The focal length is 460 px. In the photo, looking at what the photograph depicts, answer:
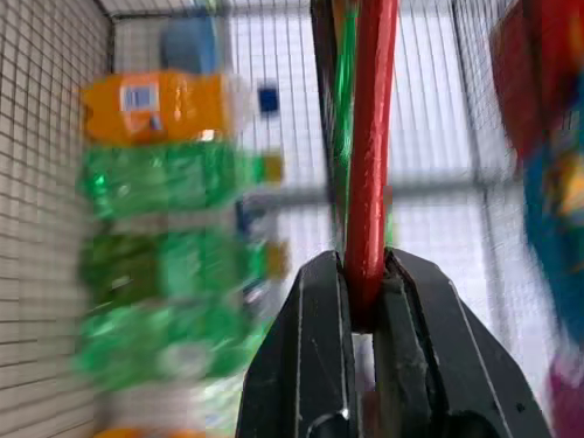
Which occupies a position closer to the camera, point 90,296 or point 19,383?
point 19,383

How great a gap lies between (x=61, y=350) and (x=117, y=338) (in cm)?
4.0

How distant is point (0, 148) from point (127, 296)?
13.9cm

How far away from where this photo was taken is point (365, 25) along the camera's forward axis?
77mm

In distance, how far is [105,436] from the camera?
0.37 m

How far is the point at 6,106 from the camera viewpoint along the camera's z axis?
0.30m

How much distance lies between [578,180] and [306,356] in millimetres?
273

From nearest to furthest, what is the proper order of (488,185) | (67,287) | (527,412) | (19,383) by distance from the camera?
(527,412) → (19,383) → (67,287) → (488,185)

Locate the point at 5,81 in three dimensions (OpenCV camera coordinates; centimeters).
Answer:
(-18.5, -8.9, 30.6)

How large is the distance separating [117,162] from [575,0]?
0.35 metres

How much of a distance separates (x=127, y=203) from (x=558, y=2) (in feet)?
1.13

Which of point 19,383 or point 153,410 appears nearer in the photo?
point 19,383

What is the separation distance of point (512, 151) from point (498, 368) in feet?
1.20

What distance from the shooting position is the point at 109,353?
14.27 inches

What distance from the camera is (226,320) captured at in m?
0.36

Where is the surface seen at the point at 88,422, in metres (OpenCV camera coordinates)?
(-0.158, 0.158, 0.364)

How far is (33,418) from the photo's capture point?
0.995 ft

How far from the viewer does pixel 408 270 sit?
0.267 ft

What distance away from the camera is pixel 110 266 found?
0.38m

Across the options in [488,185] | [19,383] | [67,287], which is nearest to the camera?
[19,383]

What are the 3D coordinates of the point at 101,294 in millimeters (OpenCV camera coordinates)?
(-153, 61, 377)

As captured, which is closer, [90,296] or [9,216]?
[9,216]

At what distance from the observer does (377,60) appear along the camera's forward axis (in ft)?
0.25
